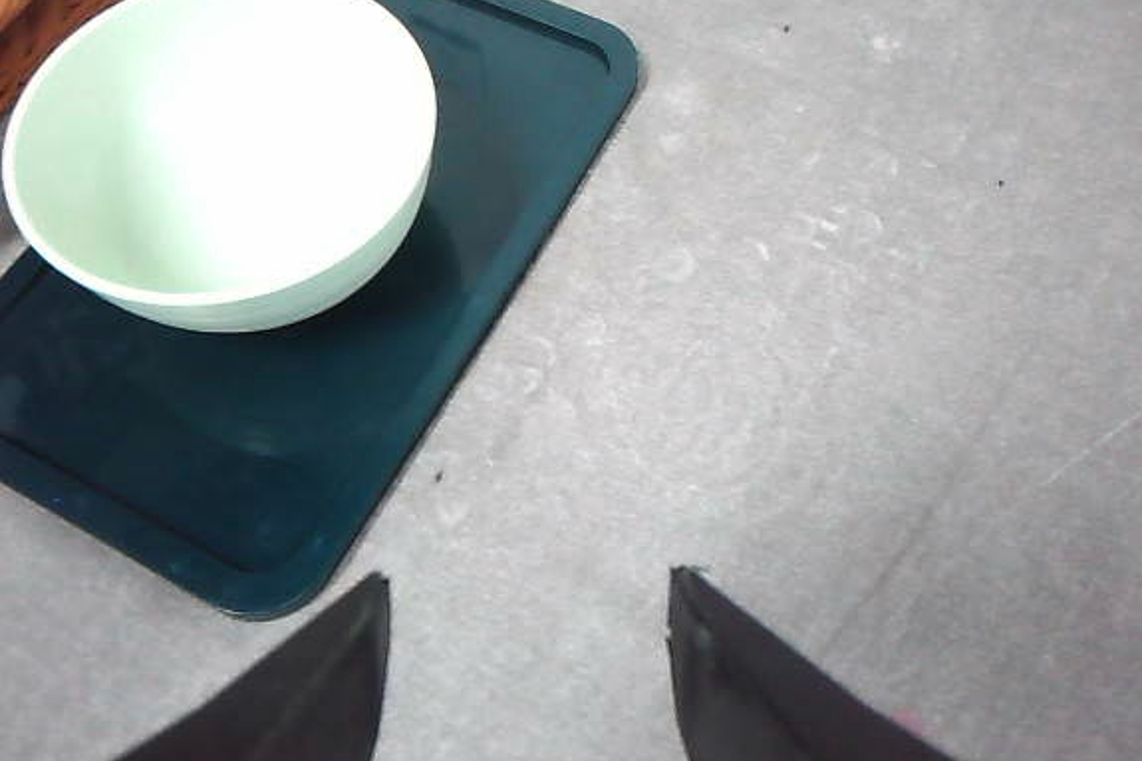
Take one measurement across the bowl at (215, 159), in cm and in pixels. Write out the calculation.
Real span ≈ 13.0 cm
Opposite edges: (15, 112), (426, 181)
Apparent span = sqrt((426 - 15)^2 + (181 - 112)^2) = 417 px
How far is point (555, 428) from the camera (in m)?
0.30
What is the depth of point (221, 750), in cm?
8.0
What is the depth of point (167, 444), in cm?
29.9
